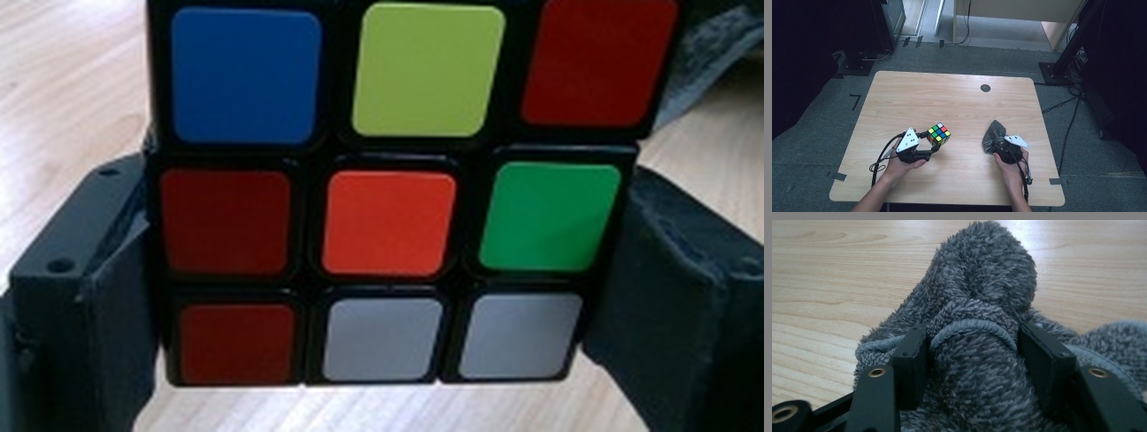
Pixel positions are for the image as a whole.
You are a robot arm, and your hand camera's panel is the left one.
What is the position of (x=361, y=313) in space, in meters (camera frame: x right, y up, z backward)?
(-0.003, -0.013, -0.093)

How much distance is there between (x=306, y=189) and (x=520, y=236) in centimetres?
2.8

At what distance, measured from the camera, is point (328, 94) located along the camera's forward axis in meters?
0.077

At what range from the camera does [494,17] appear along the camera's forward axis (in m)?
0.075

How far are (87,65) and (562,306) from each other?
271 mm

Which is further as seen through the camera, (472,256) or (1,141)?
(1,141)

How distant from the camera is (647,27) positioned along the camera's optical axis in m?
0.080

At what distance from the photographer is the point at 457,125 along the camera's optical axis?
3.20 inches

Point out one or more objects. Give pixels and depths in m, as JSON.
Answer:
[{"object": "scrambled colour cube", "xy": [402, 128], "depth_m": 0.081}]

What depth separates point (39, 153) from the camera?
0.253 m

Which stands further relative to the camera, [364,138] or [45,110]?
[45,110]

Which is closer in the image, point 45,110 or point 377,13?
point 377,13

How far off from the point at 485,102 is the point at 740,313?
3.4 cm

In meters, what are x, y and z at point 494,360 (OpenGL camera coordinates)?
(0.016, -0.020, -0.101)

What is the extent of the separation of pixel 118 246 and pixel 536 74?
0.051 m

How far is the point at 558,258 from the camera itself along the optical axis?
9.3 centimetres

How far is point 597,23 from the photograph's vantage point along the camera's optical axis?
0.078 m

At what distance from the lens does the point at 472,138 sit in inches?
3.24
